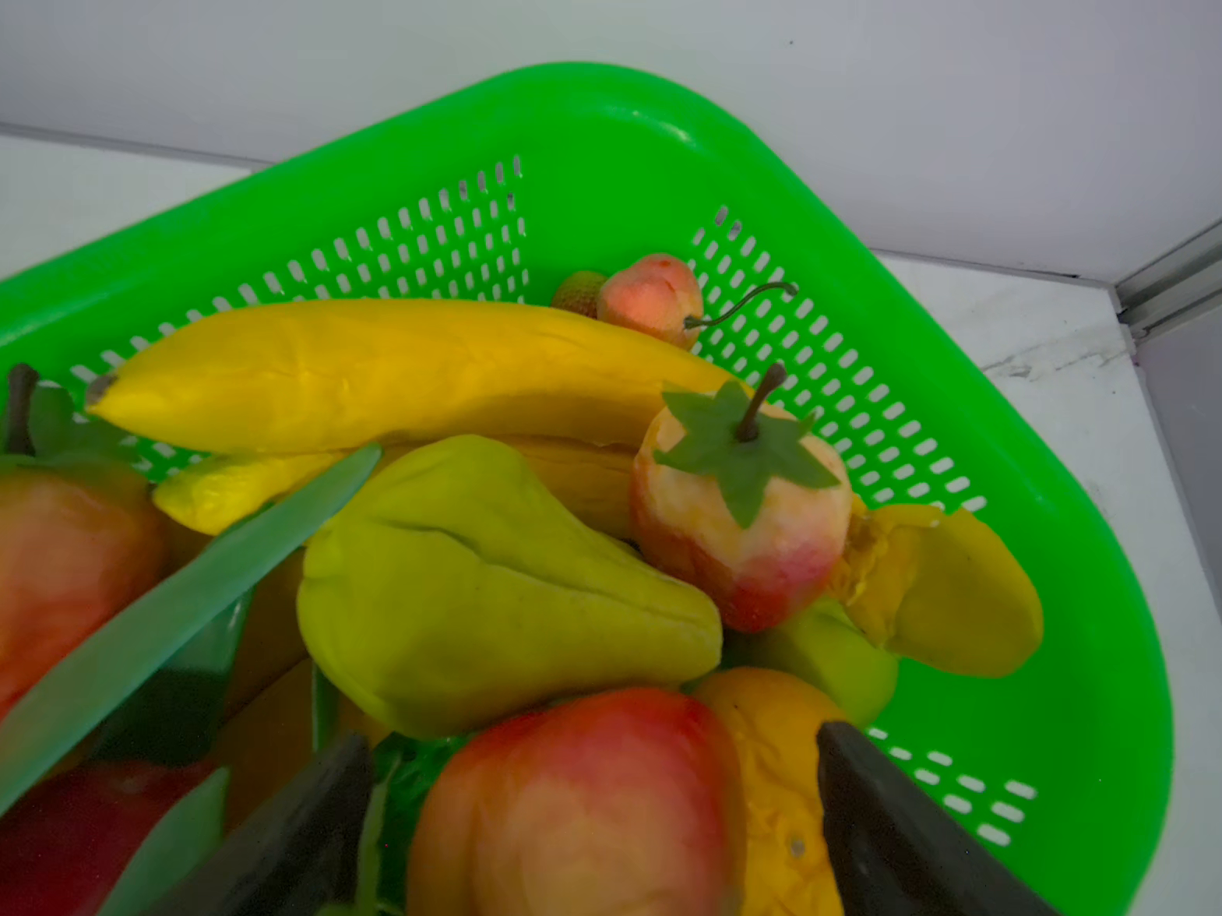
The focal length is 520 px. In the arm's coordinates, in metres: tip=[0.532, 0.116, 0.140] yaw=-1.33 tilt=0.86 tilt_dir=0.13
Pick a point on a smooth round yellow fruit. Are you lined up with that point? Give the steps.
Smooth round yellow fruit: at (770, 709)
Where the gripper would land, going straight down: (581, 751)
Gap right in the image: about 0.055 m
Gap up in the image: about 0.004 m
Image right, in the arm's axes = (cos(yaw), sin(yaw)) = (cos(-1.33), sin(-1.33)) = (0.238, -0.971)
Image up, in the arm's axes = (-sin(yaw), cos(yaw)) = (0.971, 0.238)
Move = gap right * image right + gap up * image up = 0.055 * (0.238, -0.971) + 0.004 * (0.971, 0.238) = (0.017, -0.052) m
Goal = tip + move = (0.532, 0.116) + (0.017, -0.052) = (0.549, 0.064) m
Distance to move = sqrt(0.017^2 + (-0.052)^2) = 0.055 m
Lined up (within 0.02 m)? 0.055 >= 0.02, so no
